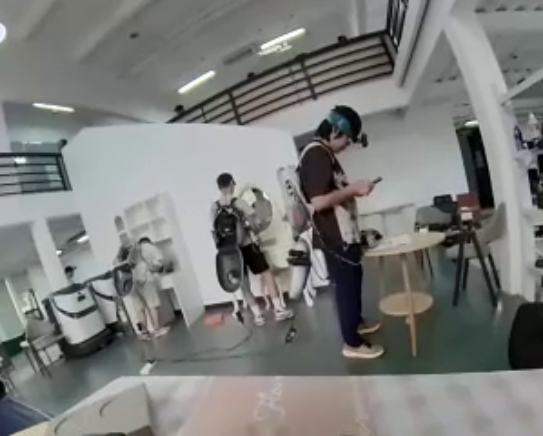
The depth offset of the spot at pixel (142,171) relative to the spot at pixel (298,411) is 3.54 metres.
The picture puts the spot at pixel (166,336) at a depth of 3.10 metres.
The distance between the camera and the spot at pixel (149,435) comes out to 0.33 metres.
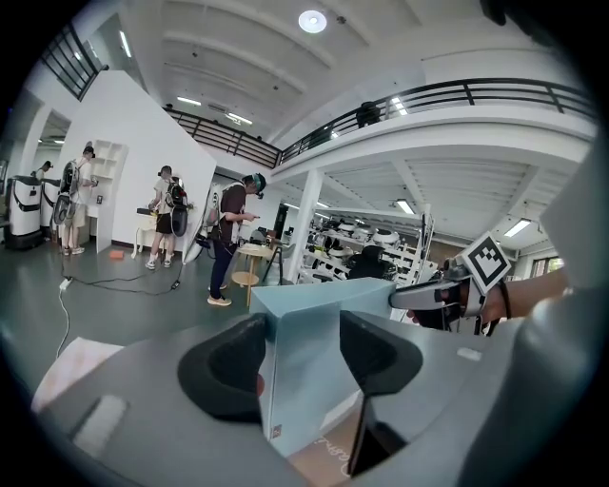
The picture puts the spot at pixel (192,226) at a depth of 2.39 metres.
The distance between the camera and the spot at pixel (377,119) comes out to 1.97 metres.
